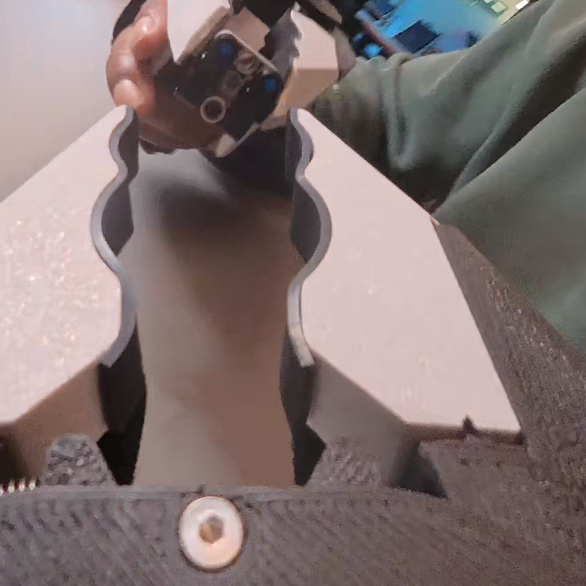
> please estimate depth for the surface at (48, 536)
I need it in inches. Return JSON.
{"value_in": 2.1}
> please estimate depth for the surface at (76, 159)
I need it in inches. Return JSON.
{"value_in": 4.0}
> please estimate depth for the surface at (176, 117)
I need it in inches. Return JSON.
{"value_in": 9.2}
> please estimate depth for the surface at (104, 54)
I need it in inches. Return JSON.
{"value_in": 14.2}
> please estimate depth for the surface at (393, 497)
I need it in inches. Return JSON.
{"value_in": 2.4}
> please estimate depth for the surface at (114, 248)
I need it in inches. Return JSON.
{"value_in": 4.0}
